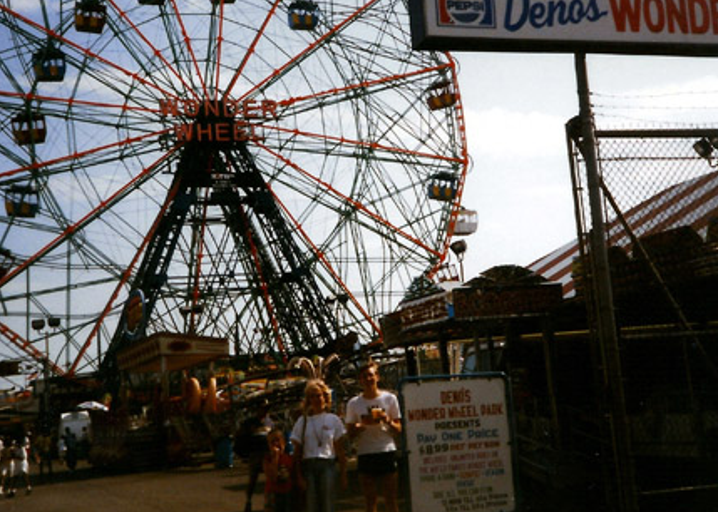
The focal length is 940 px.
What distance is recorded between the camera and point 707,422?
11.8m

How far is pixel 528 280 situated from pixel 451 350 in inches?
691

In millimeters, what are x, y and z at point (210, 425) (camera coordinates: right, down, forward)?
(-3331, 3796, 21378)

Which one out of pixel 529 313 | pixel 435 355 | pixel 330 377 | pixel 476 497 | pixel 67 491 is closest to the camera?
pixel 476 497

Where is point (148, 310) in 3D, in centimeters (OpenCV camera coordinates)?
(-613, 158, 2770)

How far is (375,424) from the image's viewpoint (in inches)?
302

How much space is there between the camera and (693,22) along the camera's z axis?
854 centimetres

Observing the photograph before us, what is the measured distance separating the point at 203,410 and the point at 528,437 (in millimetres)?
9459

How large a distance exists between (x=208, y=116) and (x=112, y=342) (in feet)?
23.9

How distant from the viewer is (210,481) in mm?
16390

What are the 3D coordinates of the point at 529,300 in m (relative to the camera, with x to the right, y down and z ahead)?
(2.15, 0.56, 11.89)

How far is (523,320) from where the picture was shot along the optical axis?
43.3ft

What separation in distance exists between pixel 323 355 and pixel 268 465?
16958 millimetres

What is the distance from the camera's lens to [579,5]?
821 cm

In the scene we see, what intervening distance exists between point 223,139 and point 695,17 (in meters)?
20.9

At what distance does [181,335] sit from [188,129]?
29.2 feet

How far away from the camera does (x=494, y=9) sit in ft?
26.4

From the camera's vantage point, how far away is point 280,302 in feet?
95.8

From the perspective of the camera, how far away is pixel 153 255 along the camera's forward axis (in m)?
27.9

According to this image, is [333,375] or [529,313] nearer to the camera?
[529,313]

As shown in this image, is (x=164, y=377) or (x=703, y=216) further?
(x=164, y=377)

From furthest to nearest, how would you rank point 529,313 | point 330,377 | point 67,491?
point 330,377, point 67,491, point 529,313

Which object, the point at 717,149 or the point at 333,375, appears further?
the point at 333,375
